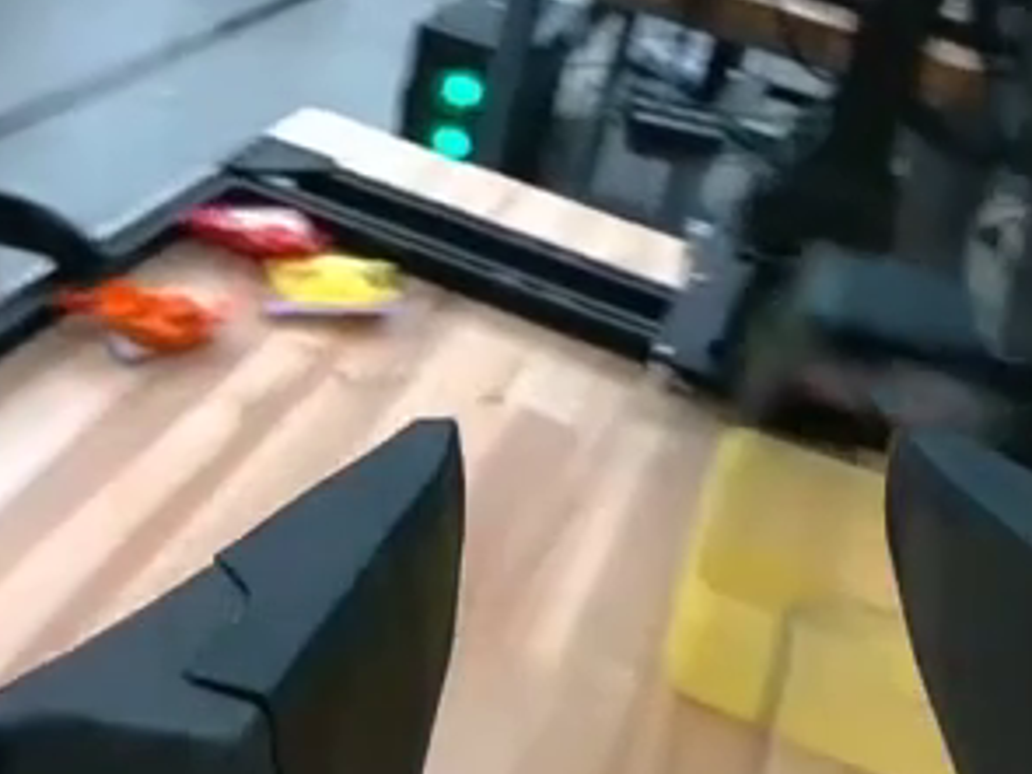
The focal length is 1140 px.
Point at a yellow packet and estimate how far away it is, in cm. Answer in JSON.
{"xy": [323, 285], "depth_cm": 69.1}
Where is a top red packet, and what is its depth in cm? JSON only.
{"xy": [253, 232], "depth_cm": 71.0}
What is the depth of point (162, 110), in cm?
290.3
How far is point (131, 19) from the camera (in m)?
3.35
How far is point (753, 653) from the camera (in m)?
0.48
